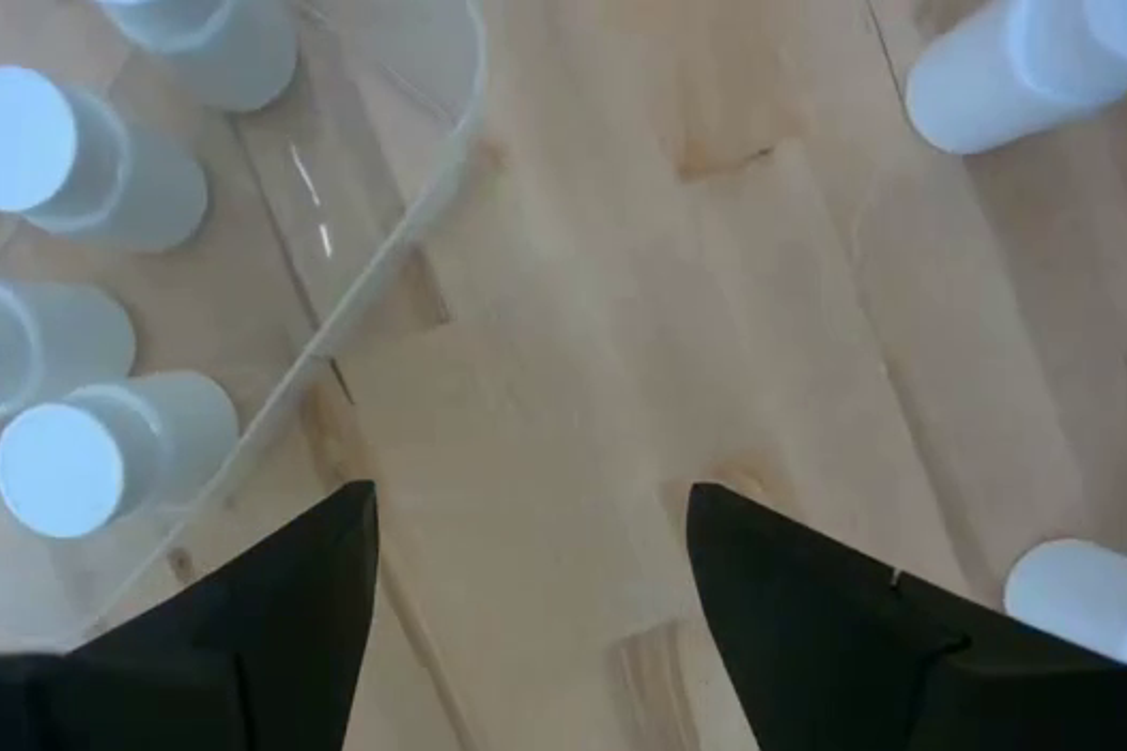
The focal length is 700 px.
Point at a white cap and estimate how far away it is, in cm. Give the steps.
Position in the image: (11, 131)
Opposite edges: (10, 67), (10, 212)
Size in the image = 212 - 67 = 145 px
Actual size ≈ 3.6 cm
Depth = focal length · actual size / size in the image = 700 · 3.6 / 145 = 17.4 cm
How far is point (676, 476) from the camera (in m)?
0.255
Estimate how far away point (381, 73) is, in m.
0.246
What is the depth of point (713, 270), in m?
0.247
